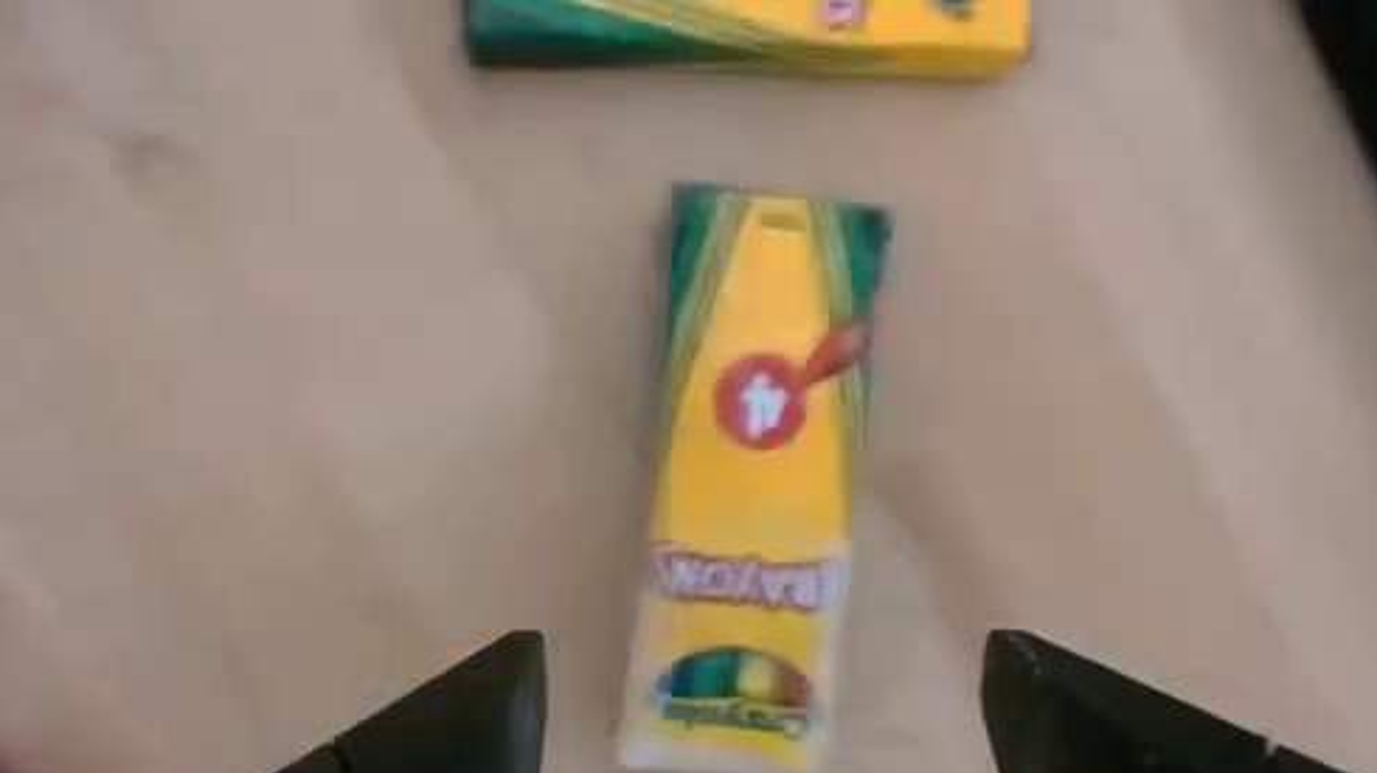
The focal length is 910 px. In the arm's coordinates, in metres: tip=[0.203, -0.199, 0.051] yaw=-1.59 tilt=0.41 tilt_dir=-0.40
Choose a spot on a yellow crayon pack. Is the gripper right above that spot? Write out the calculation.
Yellow crayon pack: pixel (774, 254)
Going straight down, the gripper lands at: (706, 629)
Error right in the picture ≈ 0.011 m
Error up in the picture ≈ 0.060 m
Picture right, in the arm's axes = (cos(yaw), sin(yaw)) = (cos(-1.59), sin(-1.59)) = (-0.019, -1.000)
Picture up, in the arm's axes = (-sin(yaw), cos(yaw)) = (1.000, -0.019)
Move = error right * picture right + error up * picture up = 0.011 * (-0.019, -1.000) + 0.060 * (1.000, -0.019) = (0.060, -0.012) m
Target = tip + move = (0.203, -0.199) + (0.060, -0.012) = (0.263, -0.211) m
Length of the move = sqrt(0.060^2 + (-0.012)^2) = 0.061 m
Lined up (within 0.02 m)? 0.061 >= 0.02, so no
